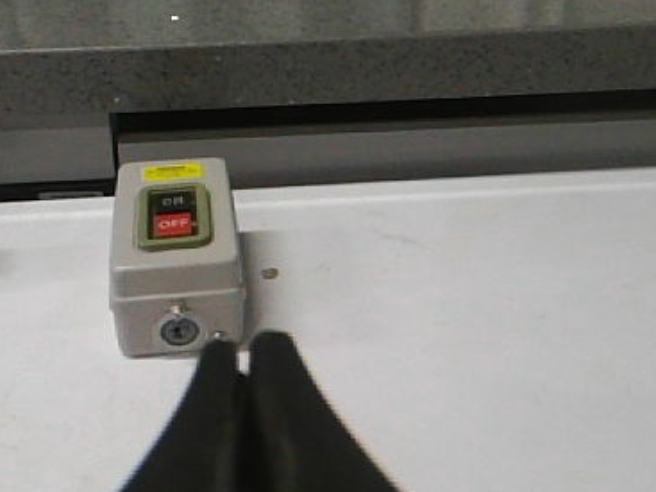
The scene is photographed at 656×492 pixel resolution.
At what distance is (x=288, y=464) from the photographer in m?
0.084

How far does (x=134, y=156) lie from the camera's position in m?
0.524

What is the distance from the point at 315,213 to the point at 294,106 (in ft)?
0.230

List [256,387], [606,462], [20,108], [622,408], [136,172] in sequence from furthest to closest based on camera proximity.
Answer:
[20,108], [136,172], [622,408], [606,462], [256,387]

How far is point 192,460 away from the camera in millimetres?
83

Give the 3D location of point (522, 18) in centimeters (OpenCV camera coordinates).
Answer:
(11.3, -13.3, 52.0)

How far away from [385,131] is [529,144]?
0.300 ft

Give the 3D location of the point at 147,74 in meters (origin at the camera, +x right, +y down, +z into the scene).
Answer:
(-0.101, -0.096, 0.480)

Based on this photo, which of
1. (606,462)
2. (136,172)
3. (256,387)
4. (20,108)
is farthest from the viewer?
(20,108)

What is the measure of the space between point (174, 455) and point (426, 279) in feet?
1.255

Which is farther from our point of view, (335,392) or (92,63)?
(92,63)

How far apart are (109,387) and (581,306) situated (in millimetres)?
227

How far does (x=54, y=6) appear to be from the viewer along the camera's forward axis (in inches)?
21.08

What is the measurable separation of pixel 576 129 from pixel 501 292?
0.155 metres

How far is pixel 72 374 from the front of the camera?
1.270 feet

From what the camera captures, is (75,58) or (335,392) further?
(75,58)

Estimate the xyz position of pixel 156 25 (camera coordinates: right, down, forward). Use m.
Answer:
(-0.101, -0.130, 0.505)

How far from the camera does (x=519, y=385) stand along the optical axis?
1.293 feet

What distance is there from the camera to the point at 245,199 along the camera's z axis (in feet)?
1.731

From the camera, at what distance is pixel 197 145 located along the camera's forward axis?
0.525 m

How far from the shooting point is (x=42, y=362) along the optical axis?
1.293ft

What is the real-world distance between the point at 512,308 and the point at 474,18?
0.592 ft

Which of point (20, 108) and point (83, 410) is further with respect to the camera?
point (20, 108)
